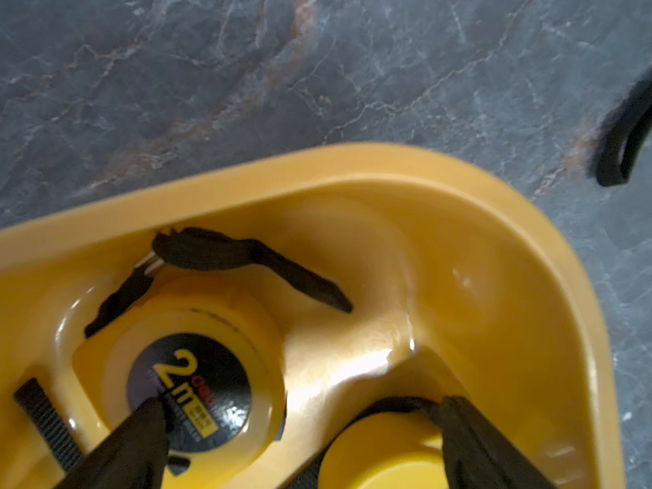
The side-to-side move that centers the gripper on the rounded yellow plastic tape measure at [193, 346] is 0.03 meters left.
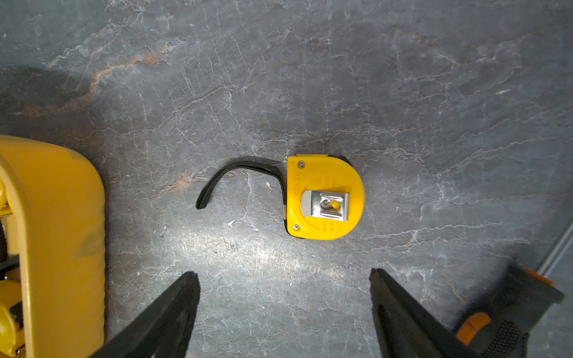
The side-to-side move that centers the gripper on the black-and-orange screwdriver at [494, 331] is 0.14 meters right.
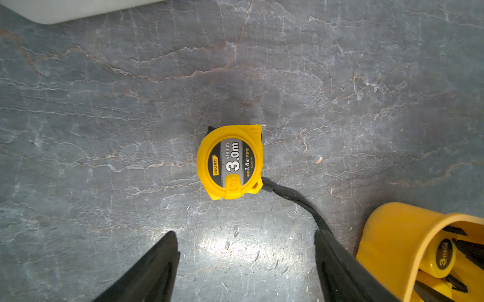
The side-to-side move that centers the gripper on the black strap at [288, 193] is 0.05 meters right.
